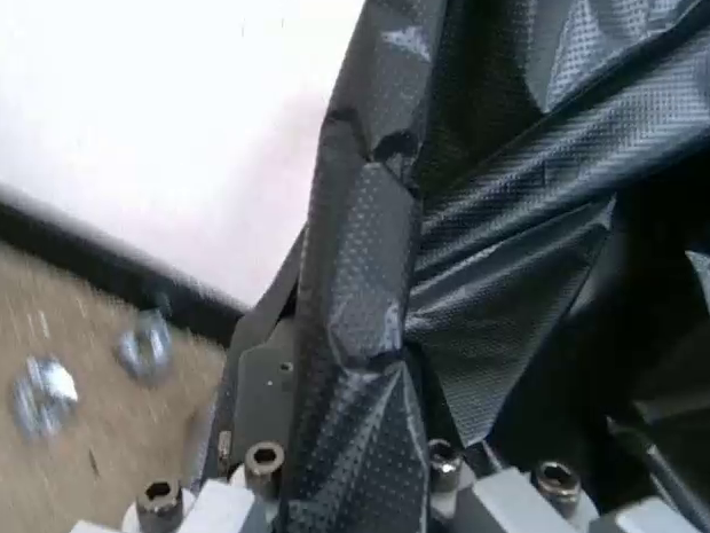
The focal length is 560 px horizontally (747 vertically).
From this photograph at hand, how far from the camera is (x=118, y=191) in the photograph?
50.3 cm

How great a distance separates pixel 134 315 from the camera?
1.878 feet

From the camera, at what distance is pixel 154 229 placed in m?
0.53

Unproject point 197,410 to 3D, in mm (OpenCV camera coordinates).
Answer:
(-164, 113, 562)

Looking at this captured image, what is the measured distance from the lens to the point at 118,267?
547 millimetres

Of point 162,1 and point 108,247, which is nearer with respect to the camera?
point 162,1

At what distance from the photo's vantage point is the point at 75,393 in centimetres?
49.6

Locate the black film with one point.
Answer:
(357,422)

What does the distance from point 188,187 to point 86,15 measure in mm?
141

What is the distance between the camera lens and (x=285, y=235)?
0.54 m

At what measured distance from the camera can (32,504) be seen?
0.43 metres

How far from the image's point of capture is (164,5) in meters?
0.41

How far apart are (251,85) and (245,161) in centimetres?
5.8

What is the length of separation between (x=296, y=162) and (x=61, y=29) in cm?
20.8

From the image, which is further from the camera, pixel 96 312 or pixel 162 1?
pixel 96 312

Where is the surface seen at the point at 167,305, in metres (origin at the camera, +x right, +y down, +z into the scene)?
(-0.200, 0.031, 0.574)

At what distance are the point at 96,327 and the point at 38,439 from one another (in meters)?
0.11
